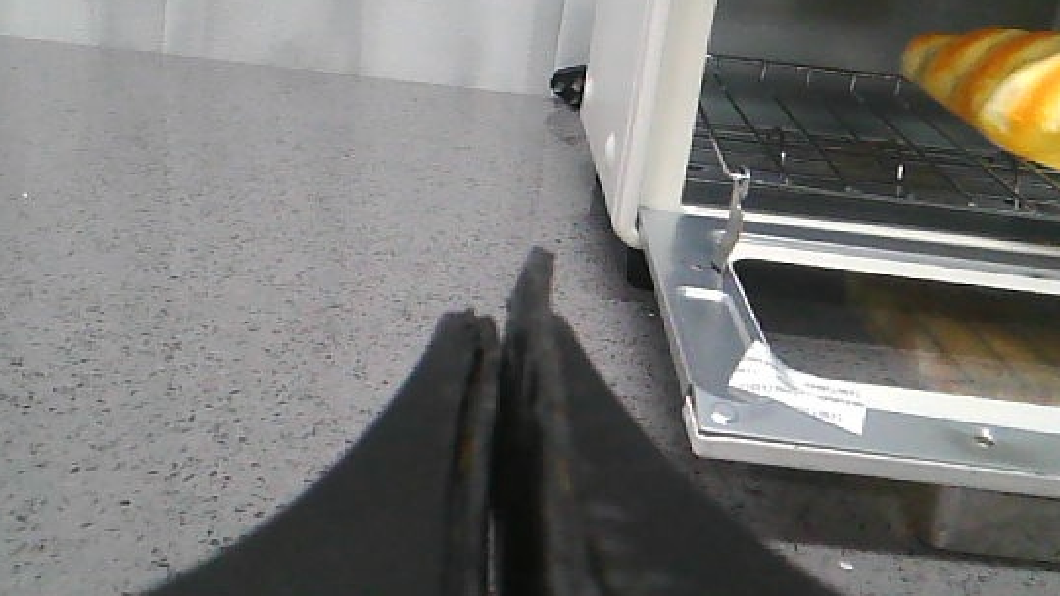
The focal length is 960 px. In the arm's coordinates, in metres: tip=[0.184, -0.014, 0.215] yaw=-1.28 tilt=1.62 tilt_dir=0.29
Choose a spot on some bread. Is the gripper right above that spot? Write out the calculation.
Bread: pixel (1049, 95)
Where the gripper would land: (509, 443)
Gap right in the picture ≈ 0.222 m
Gap up in the picture ≈ 0.279 m
Picture right, in the arm's axes = (cos(yaw), sin(yaw)) = (cos(-1.28), sin(-1.28)) = (0.287, -0.958)
Picture up, in the arm's axes = (-sin(yaw), cos(yaw)) = (0.958, 0.287)
Move = gap right × picture right + gap up × picture up = 0.222 × (0.287, -0.958) + 0.279 × (0.958, 0.287) = (0.331, -0.133) m
Target = tip + move = (0.184, -0.014) + (0.331, -0.133) = (0.515, -0.147) m
Length of the move = √(0.331² + (-0.133)²) = 0.357 m
Lined up (within 0.02 m)? 0.357 ≥ 0.02, so no
